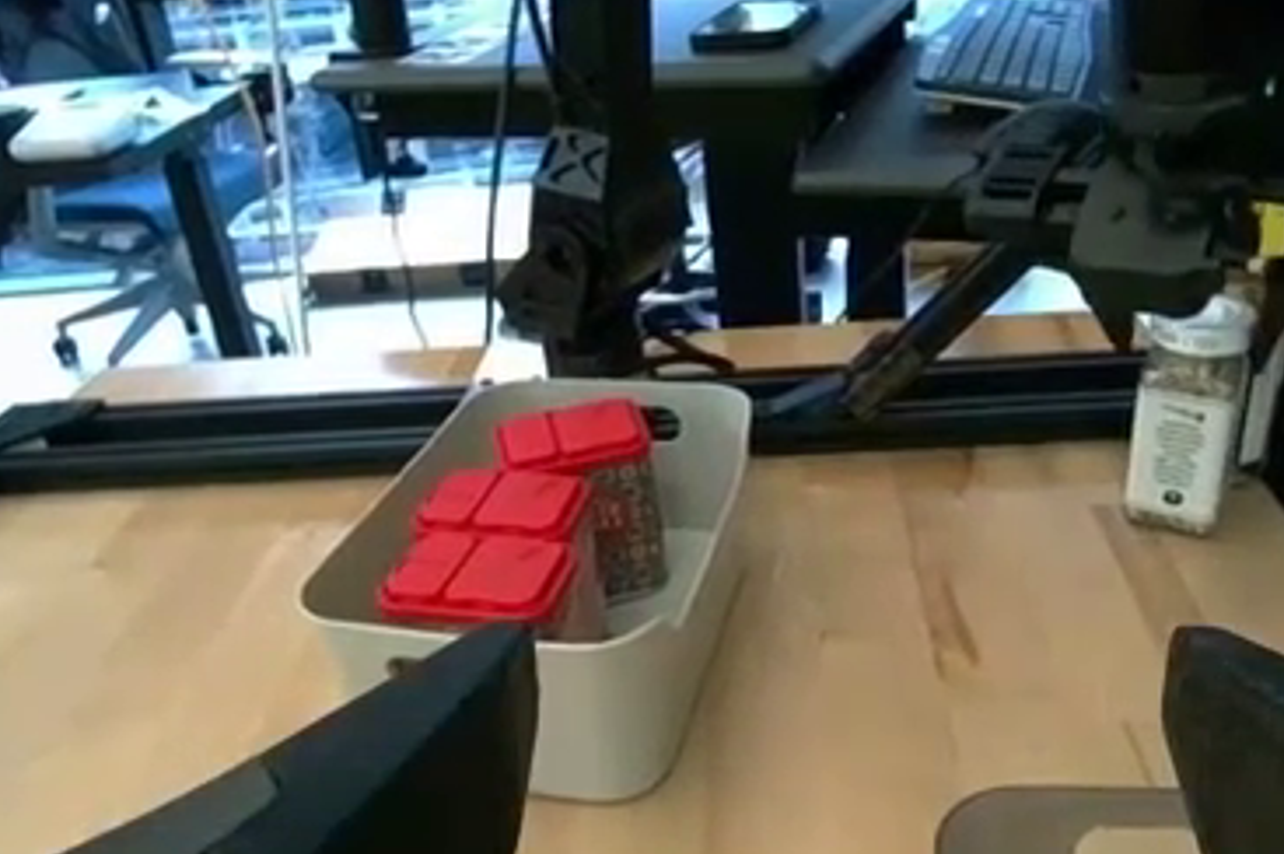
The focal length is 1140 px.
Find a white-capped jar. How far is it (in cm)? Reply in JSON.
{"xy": [1194, 348], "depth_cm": 50.3}
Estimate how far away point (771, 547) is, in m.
0.559
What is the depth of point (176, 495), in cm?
64.2
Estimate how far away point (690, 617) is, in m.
0.423
